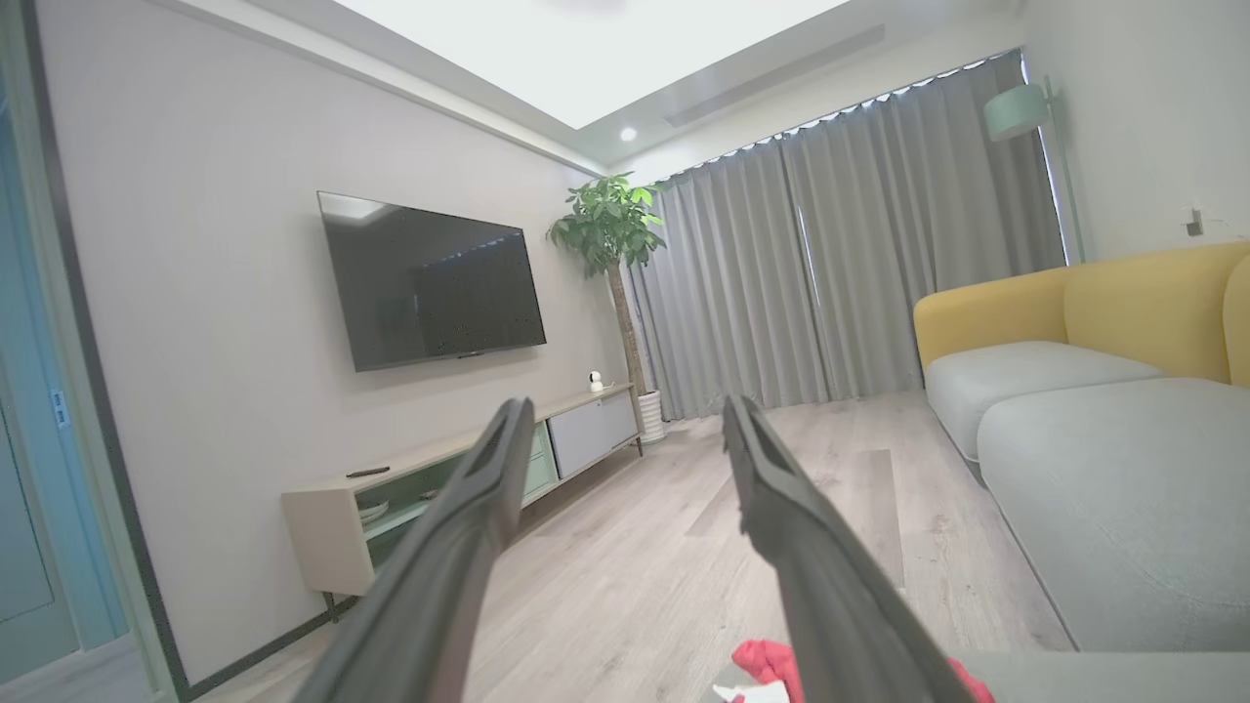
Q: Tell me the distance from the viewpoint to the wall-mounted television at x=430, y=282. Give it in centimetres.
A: Somewhere near 222.4 cm.
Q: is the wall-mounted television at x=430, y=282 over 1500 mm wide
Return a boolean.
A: false
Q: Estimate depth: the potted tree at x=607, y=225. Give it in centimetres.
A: Depth: 325.8 cm.
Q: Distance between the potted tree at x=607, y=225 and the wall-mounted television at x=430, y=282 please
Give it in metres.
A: Close to 1.430 m.
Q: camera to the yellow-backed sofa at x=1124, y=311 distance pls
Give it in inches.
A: I'd estimate 64.5 in.
